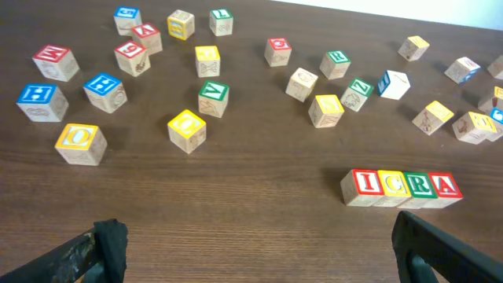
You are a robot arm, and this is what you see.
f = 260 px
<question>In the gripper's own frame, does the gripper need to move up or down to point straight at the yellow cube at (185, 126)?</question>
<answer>Down</answer>
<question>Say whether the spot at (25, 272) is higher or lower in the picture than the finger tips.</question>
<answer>Lower</answer>
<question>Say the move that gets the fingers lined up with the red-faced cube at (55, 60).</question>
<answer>24.0 centimeters to the left and 2.6 centimeters up</answer>
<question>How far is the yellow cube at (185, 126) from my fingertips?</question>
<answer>About 19.9 centimeters</answer>
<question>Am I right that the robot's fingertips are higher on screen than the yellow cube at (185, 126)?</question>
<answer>No</answer>
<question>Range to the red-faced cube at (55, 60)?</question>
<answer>About 30.9 centimeters</answer>
